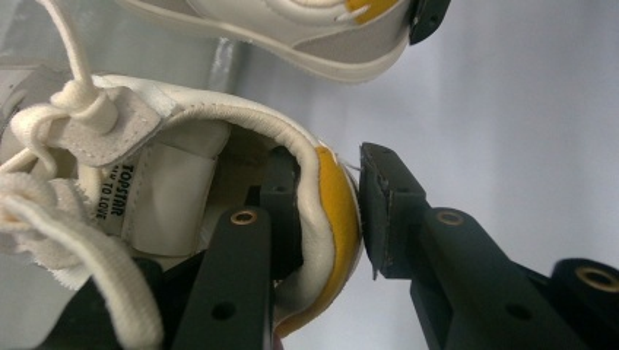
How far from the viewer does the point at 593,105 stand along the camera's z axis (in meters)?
0.184

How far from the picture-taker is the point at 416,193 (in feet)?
0.232

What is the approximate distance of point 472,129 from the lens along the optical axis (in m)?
0.194

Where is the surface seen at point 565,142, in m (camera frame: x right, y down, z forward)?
(0.148, -0.019, 0.182)

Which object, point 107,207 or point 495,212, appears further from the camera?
point 495,212

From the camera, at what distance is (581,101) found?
186 mm

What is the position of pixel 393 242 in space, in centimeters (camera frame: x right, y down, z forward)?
(2.0, 1.6, 7.5)

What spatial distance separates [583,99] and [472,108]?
0.201ft

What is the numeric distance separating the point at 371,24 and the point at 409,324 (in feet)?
0.507

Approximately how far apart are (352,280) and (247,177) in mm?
105

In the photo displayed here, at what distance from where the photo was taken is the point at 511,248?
0.572 ft

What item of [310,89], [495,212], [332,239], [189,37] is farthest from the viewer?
[189,37]

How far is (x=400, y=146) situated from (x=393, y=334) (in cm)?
11.1

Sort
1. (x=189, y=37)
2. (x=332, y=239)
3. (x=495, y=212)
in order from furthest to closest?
(x=189, y=37) → (x=495, y=212) → (x=332, y=239)

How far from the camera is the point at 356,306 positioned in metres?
0.183

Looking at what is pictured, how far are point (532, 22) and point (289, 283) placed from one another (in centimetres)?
23.3

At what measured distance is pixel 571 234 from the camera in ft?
0.559

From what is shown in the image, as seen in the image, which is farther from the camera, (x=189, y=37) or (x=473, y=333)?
(x=189, y=37)

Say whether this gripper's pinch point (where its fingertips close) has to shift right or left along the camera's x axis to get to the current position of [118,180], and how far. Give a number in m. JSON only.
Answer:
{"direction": "left", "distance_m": 0.052}

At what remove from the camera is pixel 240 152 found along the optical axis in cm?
11.2

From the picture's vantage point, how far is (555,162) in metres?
0.181

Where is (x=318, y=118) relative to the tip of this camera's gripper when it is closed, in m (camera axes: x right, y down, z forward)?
(0.002, -0.034, 0.108)

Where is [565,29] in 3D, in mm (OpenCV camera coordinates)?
(161, -91, 198)

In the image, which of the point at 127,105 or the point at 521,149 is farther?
the point at 521,149

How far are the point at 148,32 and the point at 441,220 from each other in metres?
0.284

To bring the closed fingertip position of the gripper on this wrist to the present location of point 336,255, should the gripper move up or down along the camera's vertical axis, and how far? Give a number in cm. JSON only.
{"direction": "down", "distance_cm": 2.3}

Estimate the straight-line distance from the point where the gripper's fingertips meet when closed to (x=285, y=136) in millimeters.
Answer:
35
